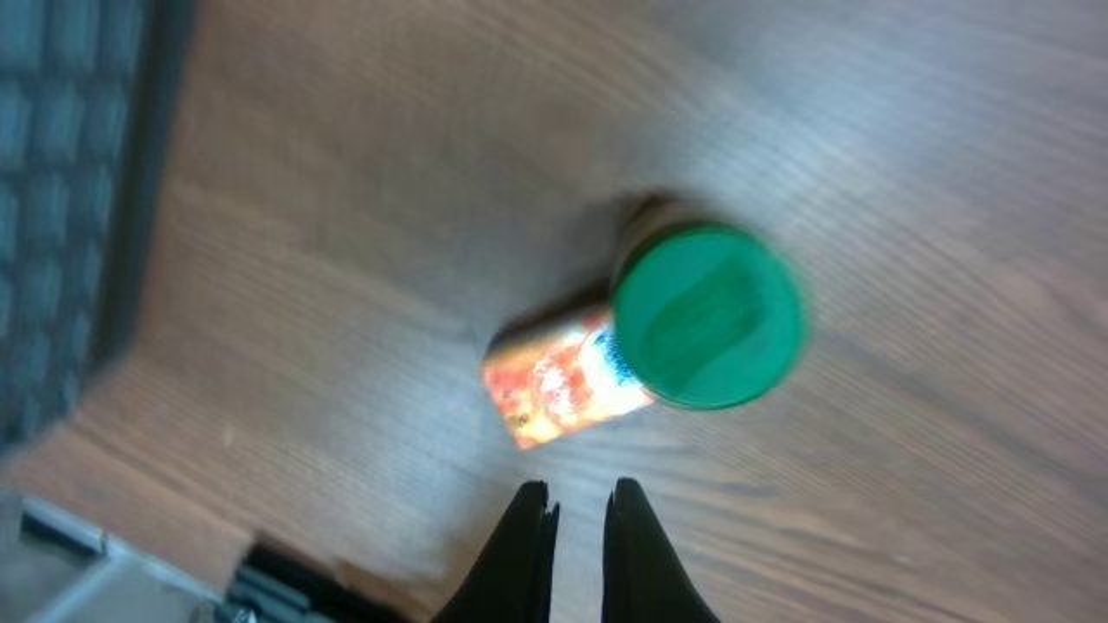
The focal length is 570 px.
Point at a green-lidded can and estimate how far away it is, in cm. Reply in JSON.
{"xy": [710, 305], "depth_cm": 19.0}
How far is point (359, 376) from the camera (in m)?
0.312
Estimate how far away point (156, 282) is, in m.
0.310
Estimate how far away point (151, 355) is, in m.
0.326
